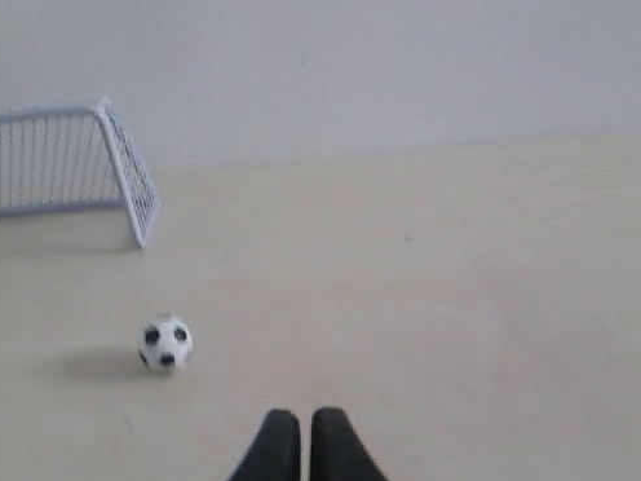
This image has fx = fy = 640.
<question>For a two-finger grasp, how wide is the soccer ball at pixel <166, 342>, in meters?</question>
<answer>Best guess: 0.037 meters.</answer>
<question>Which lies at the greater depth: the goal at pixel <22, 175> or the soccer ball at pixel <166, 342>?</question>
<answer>The goal.</answer>
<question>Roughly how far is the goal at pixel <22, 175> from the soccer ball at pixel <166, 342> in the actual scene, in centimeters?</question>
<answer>Estimated: 34.1 centimeters.</answer>
